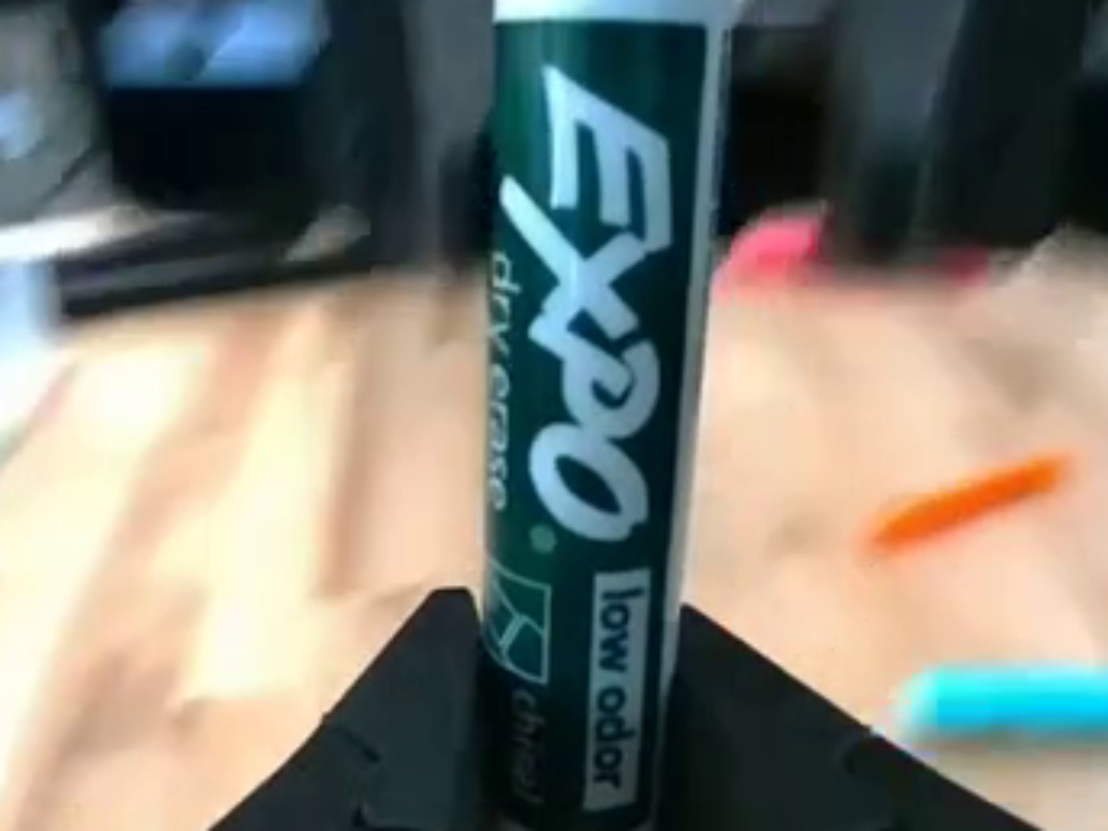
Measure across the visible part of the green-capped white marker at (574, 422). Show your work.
Actual size ≈ 1.6 cm
Edges: (489, 418), (695, 429)
Apparent size = √((695 − 489)² + (429 − 418)²) = 206 px
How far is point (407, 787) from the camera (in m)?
0.067
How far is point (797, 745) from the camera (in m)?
0.073
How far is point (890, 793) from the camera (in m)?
0.066
